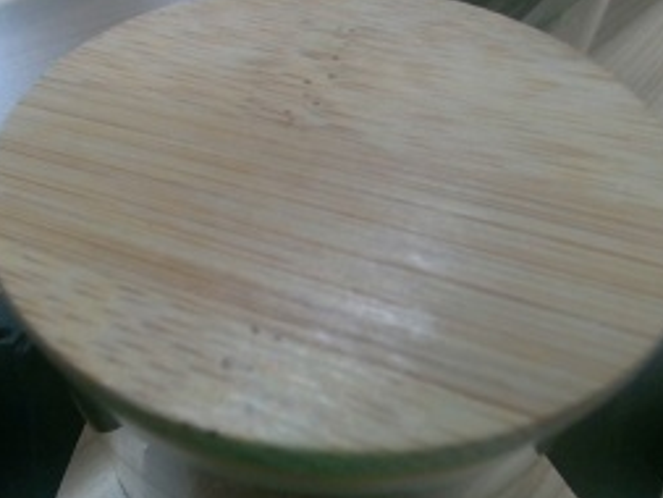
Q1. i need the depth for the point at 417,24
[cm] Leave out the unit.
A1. 6.6

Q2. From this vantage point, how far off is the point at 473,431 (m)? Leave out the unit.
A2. 0.037

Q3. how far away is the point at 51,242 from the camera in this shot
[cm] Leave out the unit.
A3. 4.3

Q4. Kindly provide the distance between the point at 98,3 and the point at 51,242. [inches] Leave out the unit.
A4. 10.0

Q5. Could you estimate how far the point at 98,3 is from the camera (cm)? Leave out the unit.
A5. 25.2

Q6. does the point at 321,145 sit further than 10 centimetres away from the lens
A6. No.

